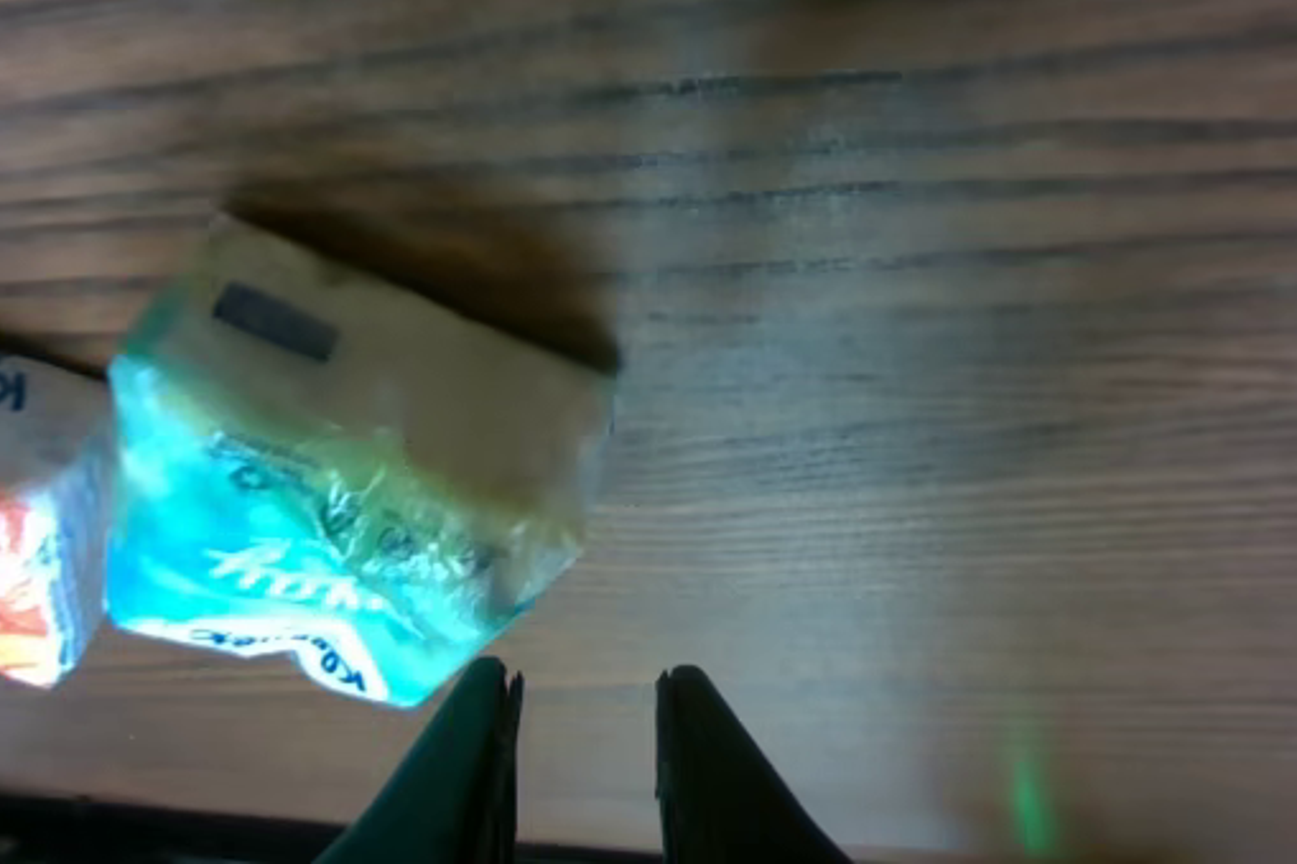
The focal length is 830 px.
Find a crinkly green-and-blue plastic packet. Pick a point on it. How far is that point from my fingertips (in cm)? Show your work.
Where the fingertips would meet: pixel (607, 705), depth ~ 9.5 cm
Crinkly green-and-blue plastic packet: pixel (358, 439), depth ~ 8.5 cm
Ahead = object depth - fingertip depth = 8.5 - 9.5 = -1.0 cm
Right of the fingertips ~ -2.6 cm
Down from the fingertips ~ -3.1 cm
Straight-line distance = sqrt(ahead**2 + right**2 + down**2) = sqrt((-1.0)**2 + (-2.6)**2 + (-3.1)**2) = 4.2 cm
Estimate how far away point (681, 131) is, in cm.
7.8
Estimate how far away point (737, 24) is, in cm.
6.9
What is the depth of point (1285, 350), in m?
0.089
